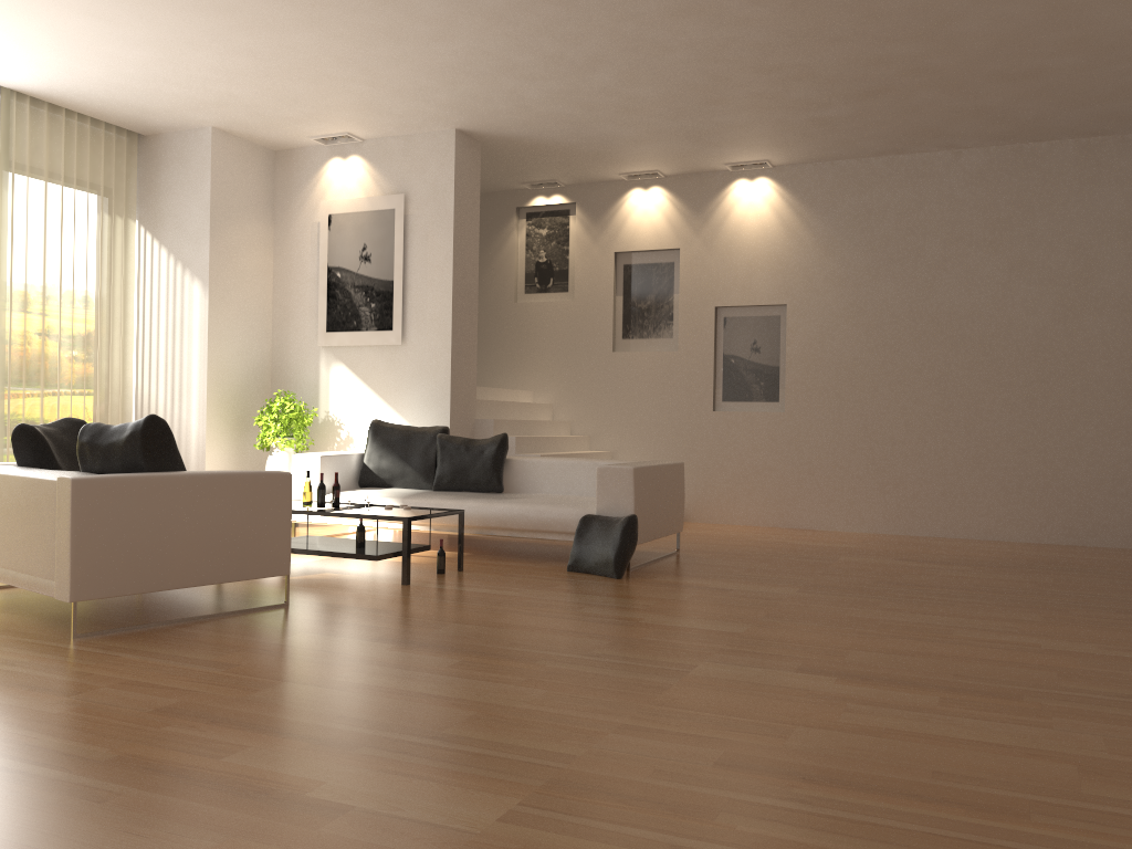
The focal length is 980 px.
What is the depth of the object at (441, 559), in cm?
666.6
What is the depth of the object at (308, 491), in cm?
679.6
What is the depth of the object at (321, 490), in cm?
675.6
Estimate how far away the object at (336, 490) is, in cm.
681.9
